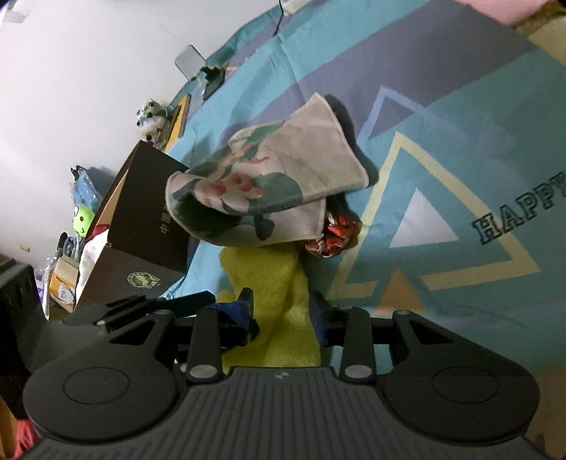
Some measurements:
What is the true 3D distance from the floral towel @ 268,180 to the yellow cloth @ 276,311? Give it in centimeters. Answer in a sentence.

The vector from the floral towel @ 268,180 to the yellow cloth @ 276,311 has a length of 9.1 cm.

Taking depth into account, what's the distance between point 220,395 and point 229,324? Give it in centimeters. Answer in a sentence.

As the crow flies, point 220,395 to point 229,324 is 4.2 cm.

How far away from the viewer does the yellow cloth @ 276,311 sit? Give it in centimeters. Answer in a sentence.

The z-distance from the camera to the yellow cloth @ 276,311 is 17.0 cm.

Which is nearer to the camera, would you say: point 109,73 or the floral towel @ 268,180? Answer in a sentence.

In this photo, of point 109,73 and the floral towel @ 268,180, the one closer to the camera is the floral towel @ 268,180.

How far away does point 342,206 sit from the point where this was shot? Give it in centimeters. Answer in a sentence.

Seen from the camera, point 342,206 lies at a depth of 19.6 cm.

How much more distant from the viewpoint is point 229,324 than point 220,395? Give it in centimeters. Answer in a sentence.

Along the viewing axis, point 229,324 lies beyond point 220,395 by 4.2 cm.

